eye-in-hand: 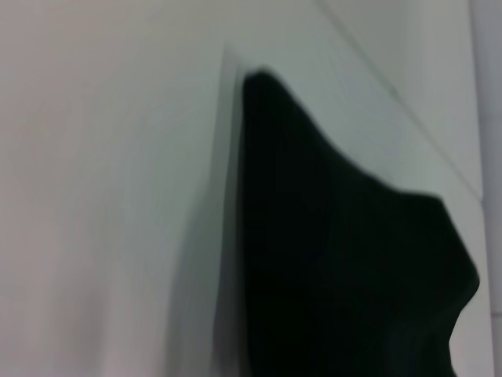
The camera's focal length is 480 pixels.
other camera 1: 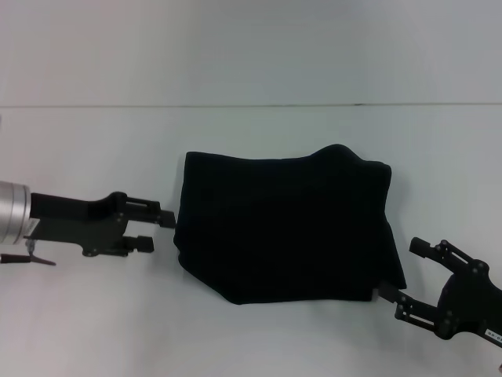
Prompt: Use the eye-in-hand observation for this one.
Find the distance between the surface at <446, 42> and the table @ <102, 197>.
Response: 28.2 inches

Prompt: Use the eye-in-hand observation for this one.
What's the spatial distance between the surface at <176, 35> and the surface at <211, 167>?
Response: 2.7 inches

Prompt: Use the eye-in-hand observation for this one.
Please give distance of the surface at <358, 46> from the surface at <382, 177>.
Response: 5.0 inches

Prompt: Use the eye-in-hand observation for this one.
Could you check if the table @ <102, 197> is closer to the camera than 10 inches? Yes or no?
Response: Yes

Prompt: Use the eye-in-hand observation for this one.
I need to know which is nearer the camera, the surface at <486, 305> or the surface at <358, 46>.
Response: The surface at <358, 46>

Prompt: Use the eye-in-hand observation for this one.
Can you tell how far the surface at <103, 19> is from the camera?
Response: 8.1 inches

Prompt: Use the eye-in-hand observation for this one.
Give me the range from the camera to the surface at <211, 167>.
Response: 10.0 inches

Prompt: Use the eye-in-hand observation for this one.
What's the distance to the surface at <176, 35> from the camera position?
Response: 9.6 inches

